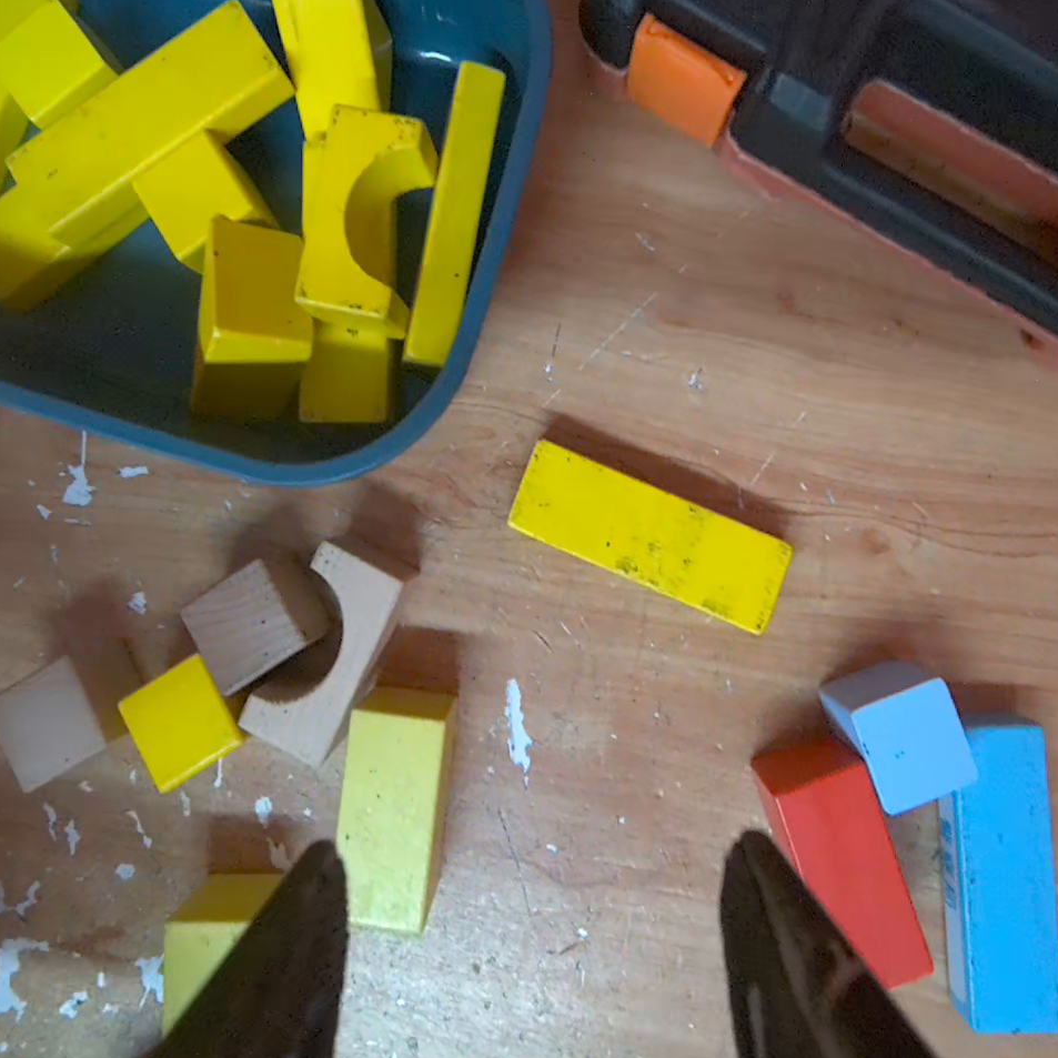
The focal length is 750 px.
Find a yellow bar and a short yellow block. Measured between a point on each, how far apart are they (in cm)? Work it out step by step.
Yellow bar: at (479, 91), depth ~ 23.7 cm
Short yellow block: at (678, 548), depth ~ 24.4 cm
Gap across the image ~ 15.1 cm
Depth gap = 24.4 - 23.7 = 0.7 cm
Total distance = sqrt(gap across the image**2 + depth gap**2) = sqrt(15.1**2 + 0.7**2) = 15.1 cm
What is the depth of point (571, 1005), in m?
0.248
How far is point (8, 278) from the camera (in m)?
0.253
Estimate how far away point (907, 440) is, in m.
0.258
